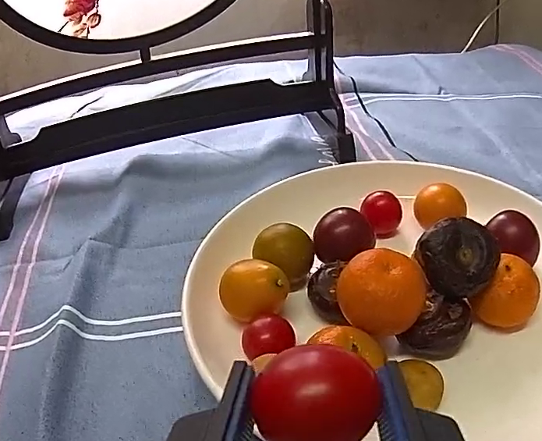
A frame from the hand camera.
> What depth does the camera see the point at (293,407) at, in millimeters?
100 mm
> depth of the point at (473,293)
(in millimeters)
233 mm
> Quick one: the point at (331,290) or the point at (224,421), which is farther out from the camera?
the point at (331,290)
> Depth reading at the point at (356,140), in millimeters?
476 mm
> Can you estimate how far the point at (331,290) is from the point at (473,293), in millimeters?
78 mm
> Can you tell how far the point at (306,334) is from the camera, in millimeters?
265 mm
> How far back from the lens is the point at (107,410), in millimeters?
238 mm
